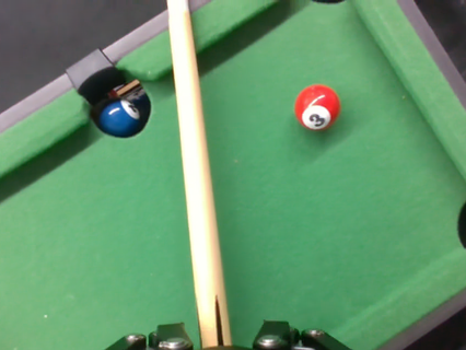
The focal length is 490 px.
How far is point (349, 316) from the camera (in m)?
0.288
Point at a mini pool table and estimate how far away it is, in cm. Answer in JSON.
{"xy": [372, 229], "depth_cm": 29.0}
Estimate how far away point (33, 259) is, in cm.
28.1
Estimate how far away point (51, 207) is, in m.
0.283
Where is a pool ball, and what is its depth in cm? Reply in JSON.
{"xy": [318, 107], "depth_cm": 26.6}
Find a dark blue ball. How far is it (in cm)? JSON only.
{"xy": [121, 113], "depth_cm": 28.9}
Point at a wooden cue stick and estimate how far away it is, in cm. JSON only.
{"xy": [197, 164], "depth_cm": 26.1}
